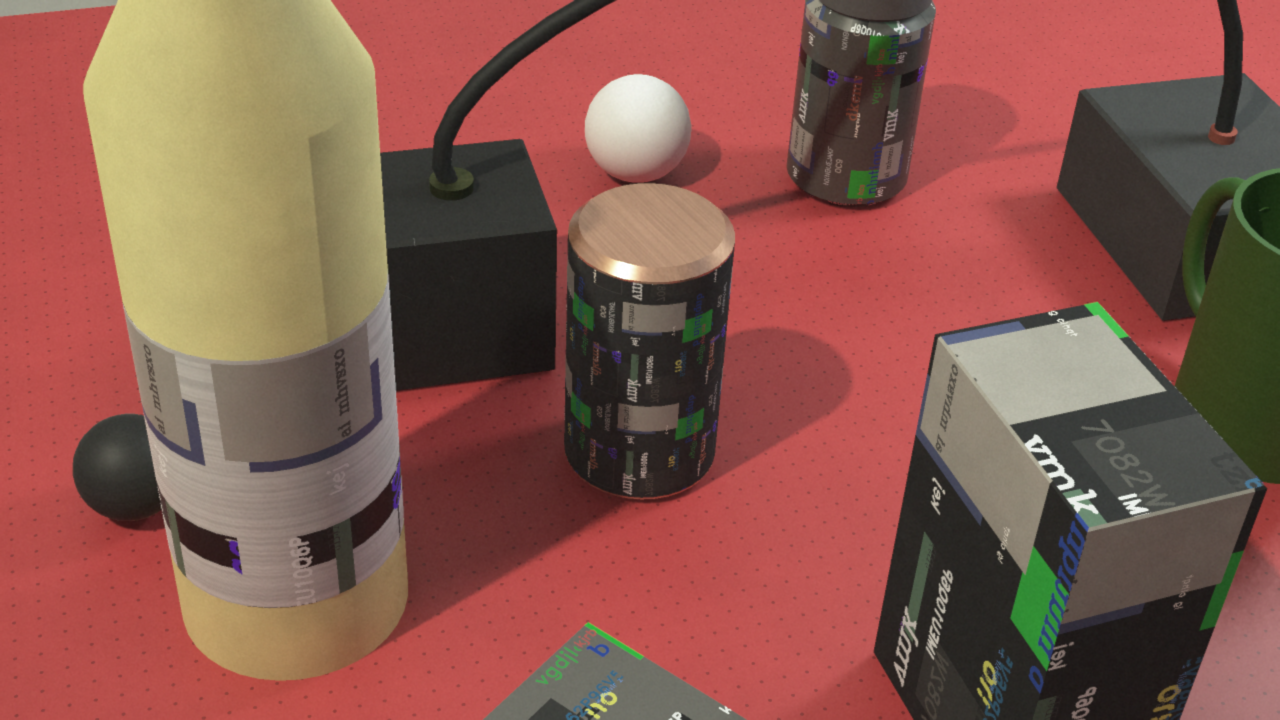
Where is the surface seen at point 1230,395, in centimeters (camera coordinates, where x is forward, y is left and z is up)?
(72.9, -25.5, -1.5)

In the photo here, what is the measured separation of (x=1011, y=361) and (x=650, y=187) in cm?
19.3

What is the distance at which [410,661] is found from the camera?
645mm

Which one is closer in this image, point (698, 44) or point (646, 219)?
point (646, 219)

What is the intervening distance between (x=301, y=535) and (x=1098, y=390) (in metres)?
0.27

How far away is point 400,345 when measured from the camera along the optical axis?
2.457ft

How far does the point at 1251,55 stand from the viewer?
1.05 m

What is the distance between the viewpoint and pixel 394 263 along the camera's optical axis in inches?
28.37

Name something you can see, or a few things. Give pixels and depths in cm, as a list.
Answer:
- ball [117, 469]: 66.7 cm
- can [645, 338]: 65.8 cm

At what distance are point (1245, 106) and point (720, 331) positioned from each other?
0.36 m

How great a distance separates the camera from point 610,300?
2.137 ft

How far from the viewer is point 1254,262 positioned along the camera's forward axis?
69.4 cm

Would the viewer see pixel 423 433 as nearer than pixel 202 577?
No

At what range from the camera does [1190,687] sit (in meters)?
0.56

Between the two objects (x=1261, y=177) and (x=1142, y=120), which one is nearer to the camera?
(x=1261, y=177)

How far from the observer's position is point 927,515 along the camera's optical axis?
588mm

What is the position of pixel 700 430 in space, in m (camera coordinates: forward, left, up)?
(0.702, -0.025, -0.029)

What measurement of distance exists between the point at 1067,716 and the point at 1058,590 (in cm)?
6.0
